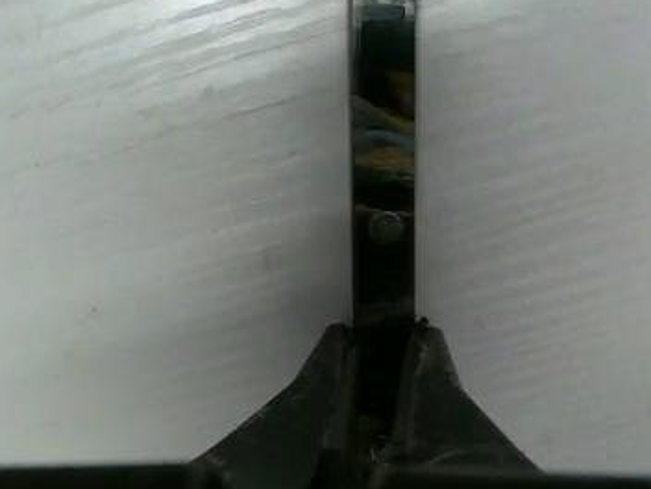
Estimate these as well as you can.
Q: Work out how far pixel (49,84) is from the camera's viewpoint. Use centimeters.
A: 14.0 centimeters.
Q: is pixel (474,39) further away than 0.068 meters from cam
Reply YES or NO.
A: YES.
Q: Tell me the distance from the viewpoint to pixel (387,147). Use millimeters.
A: 132 millimeters.
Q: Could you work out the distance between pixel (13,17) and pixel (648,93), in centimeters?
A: 11.8 centimeters.
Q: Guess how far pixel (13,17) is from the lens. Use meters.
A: 0.137 meters.
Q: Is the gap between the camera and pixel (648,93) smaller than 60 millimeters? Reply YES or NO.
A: NO.
